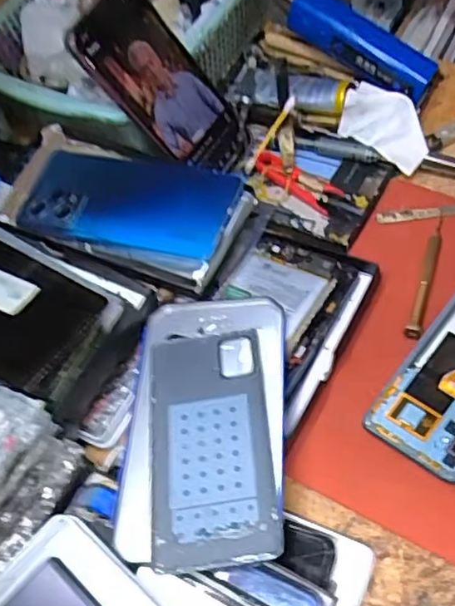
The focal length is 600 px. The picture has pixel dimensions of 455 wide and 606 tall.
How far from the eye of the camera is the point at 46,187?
1.583 ft

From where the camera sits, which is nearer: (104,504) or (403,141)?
(104,504)

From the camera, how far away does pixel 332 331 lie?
0.415 metres

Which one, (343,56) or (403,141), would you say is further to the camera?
(343,56)

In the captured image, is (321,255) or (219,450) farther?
(321,255)

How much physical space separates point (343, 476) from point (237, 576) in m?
0.093

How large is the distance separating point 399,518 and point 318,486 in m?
0.054

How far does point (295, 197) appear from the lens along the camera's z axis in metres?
0.493

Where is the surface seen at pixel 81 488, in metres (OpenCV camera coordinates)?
(-0.087, 0.114, 0.370)

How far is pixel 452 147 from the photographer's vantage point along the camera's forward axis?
0.485m

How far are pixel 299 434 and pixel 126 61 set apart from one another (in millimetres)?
292

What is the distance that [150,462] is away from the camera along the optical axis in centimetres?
35.9

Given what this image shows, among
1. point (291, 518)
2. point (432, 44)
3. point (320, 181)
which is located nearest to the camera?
point (291, 518)

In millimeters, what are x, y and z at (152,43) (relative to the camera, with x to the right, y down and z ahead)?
(-51, -186, 475)

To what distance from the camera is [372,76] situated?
513 mm

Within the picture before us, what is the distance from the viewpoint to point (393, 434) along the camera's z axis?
0.364m

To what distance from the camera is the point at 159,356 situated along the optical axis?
16.00 inches

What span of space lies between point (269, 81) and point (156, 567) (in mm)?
418

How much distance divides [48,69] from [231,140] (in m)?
0.173

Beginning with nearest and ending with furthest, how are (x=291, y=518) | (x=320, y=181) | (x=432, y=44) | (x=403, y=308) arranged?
(x=291, y=518) < (x=403, y=308) < (x=320, y=181) < (x=432, y=44)

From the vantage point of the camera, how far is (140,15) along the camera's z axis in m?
0.467

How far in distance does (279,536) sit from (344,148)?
12.39 inches

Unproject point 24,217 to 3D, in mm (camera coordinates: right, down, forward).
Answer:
(-145, -60, 477)
